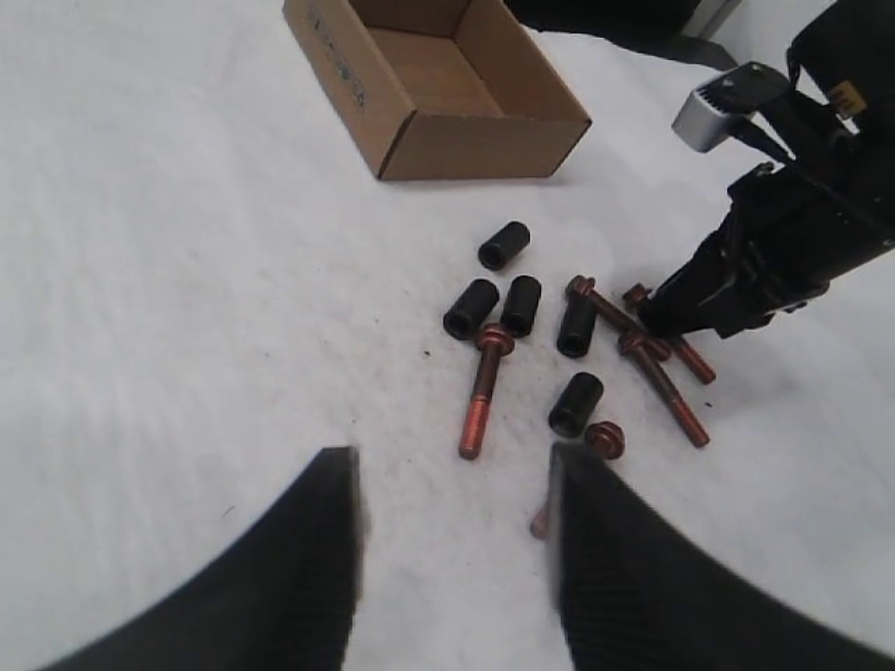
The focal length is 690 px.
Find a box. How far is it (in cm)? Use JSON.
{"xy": [483, 147], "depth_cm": 41.0}
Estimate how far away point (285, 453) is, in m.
0.262
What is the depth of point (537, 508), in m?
0.301
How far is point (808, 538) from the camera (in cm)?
37.3
